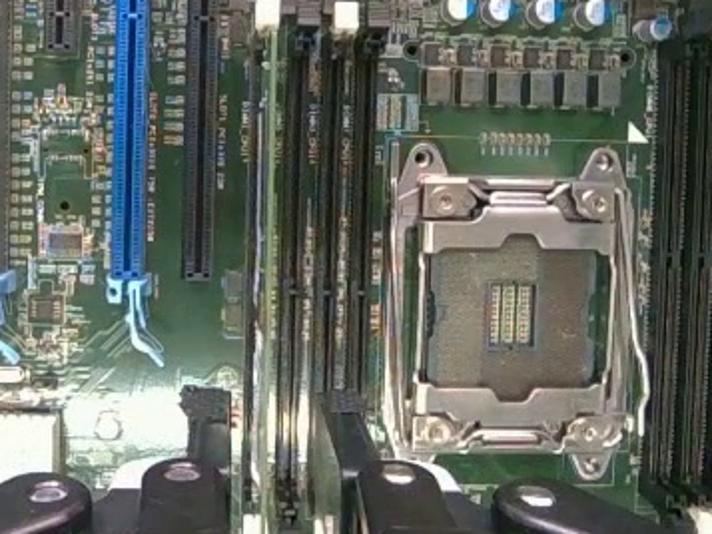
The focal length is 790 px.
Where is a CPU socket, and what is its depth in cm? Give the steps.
Location: (511, 269)
Opposite edges: (514, 451), (520, 178)
Apparent size = √((520 - 514)² + (451 - 178)²) = 273 px
Actual size ≈ 8.3 cm
Depth = focal length × actual size / apparent size = 790 × 8.3 / 273 = 24.0 cm
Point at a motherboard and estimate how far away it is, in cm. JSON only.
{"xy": [268, 120], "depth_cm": 23.4}
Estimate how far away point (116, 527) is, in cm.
9.6
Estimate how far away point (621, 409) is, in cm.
24.1
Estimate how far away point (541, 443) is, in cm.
23.8
